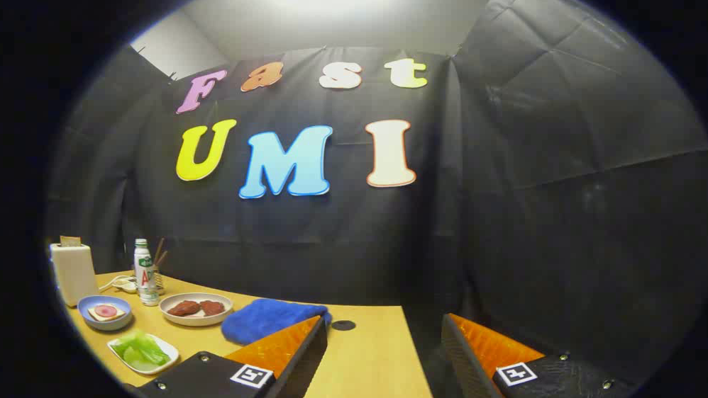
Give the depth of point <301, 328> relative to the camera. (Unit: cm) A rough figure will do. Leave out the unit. 12
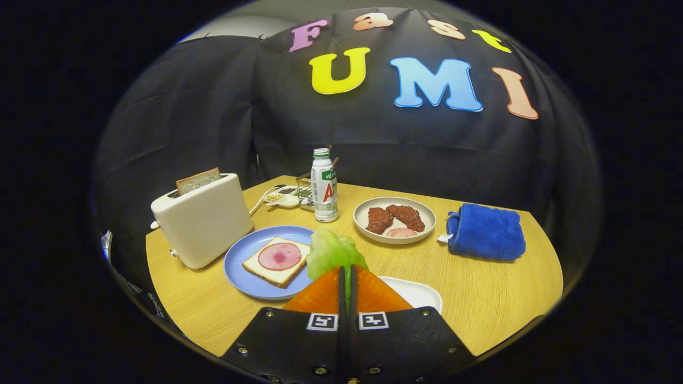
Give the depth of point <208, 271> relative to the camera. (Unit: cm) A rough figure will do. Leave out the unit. 24
